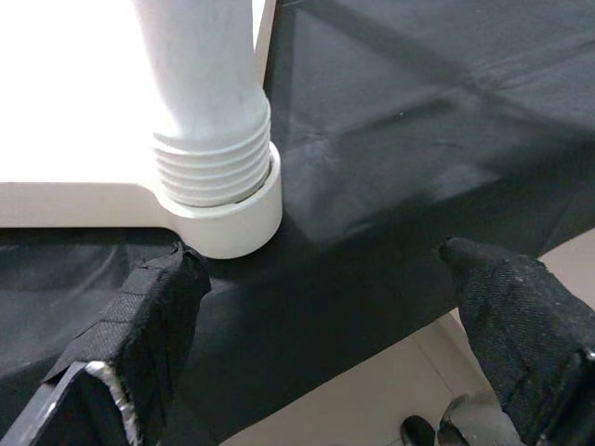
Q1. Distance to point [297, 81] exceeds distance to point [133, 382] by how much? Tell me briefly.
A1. The difference in camera distance, point [297, 81] minus point [133, 382], is 21.3 centimetres.

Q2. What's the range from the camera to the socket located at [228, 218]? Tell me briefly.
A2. The camera is separated from the socket located at [228, 218] by 14.0 centimetres.

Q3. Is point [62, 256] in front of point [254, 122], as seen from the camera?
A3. no

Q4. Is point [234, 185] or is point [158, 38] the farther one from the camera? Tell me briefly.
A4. Out of point [234, 185] and point [158, 38], the one further from the camera is point [234, 185].

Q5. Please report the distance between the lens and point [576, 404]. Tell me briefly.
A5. Measured from the camera, point [576, 404] is 6.3 centimetres away.

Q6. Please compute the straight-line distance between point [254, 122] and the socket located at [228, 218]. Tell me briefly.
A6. The actual distance between point [254, 122] and the socket located at [228, 218] is close to 3.8 centimetres.

